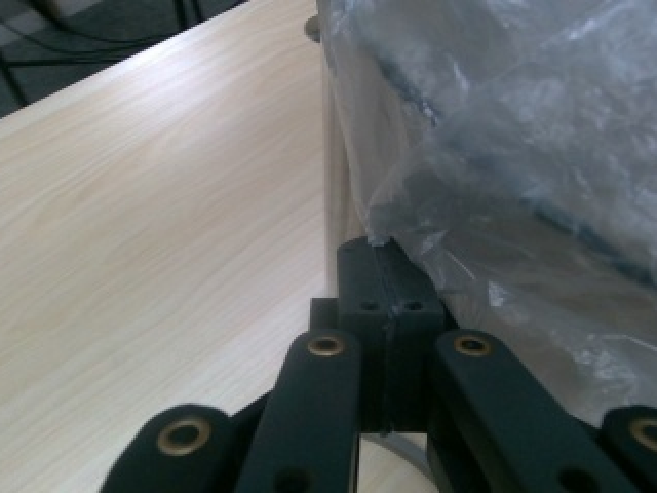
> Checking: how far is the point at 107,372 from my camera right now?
28.8 cm
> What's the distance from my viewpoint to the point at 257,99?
40.7 cm
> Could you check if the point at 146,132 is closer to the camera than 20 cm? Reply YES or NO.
NO
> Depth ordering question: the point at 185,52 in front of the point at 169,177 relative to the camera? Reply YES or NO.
NO
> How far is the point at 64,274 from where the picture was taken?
31.6 cm
